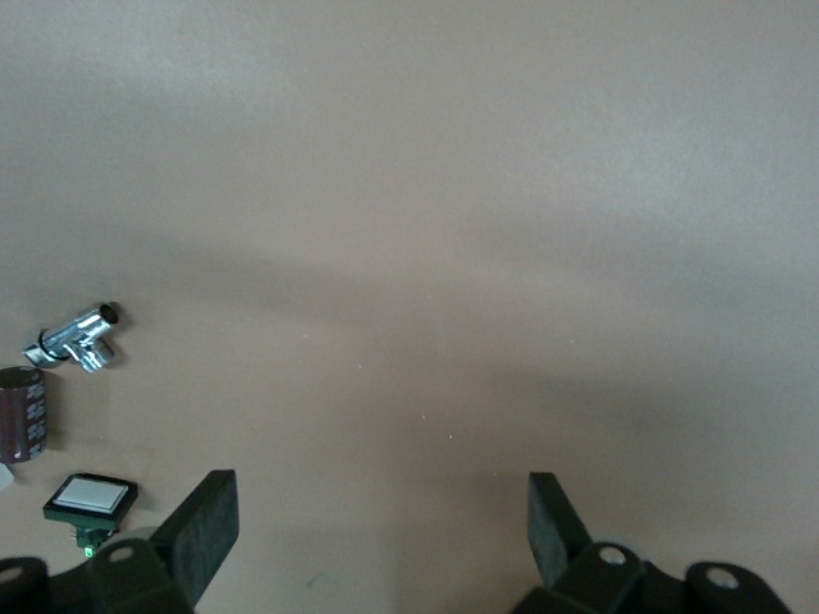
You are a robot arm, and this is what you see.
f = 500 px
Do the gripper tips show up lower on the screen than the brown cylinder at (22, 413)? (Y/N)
Y
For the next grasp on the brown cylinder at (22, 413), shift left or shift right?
Left
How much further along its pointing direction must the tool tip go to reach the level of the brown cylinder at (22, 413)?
164 mm
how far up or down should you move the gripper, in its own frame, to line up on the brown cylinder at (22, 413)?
Down 20 mm
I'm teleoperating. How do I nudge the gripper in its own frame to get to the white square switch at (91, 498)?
Left 222 mm, down 88 mm and forward 182 mm
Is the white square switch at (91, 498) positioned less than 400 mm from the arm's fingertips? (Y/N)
Y
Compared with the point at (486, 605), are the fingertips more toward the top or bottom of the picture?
Top
